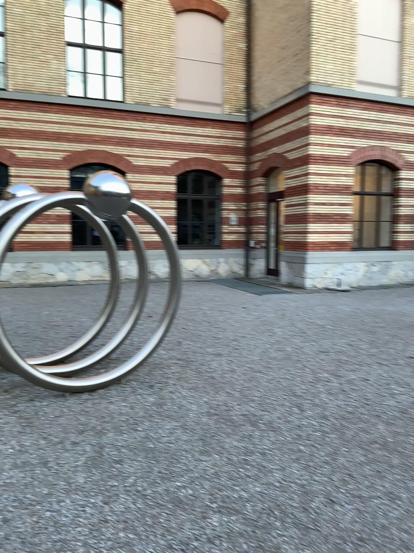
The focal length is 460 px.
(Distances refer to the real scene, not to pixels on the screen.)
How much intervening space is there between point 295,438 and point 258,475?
635 millimetres

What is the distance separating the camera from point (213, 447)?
11.2ft

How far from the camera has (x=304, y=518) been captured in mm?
2600

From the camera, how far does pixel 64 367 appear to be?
4.83 meters

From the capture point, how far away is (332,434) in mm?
3643

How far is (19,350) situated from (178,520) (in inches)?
121

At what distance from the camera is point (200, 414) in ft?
13.1

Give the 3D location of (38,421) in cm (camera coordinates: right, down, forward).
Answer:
(-139, 125, 382)

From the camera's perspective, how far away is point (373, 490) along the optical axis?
9.47ft

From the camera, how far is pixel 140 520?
256cm

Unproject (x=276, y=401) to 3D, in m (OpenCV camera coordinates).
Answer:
(0.65, 1.22, 4.28)

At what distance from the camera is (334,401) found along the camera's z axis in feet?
14.0

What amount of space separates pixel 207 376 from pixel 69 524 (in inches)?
100

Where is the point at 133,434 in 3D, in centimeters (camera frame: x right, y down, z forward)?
(-57, 128, 360)

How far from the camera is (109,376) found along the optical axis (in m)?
4.79
